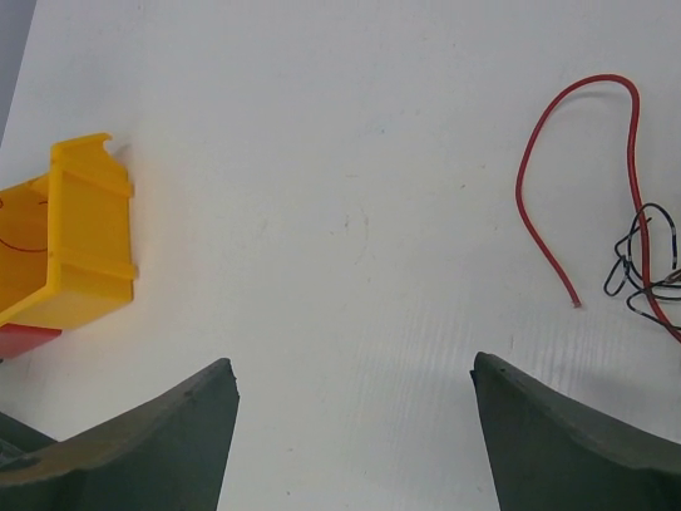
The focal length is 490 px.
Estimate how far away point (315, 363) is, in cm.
34.8
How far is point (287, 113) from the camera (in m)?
0.41
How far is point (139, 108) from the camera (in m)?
0.51
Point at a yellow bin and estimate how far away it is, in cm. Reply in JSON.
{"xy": [67, 275], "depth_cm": 39.9}
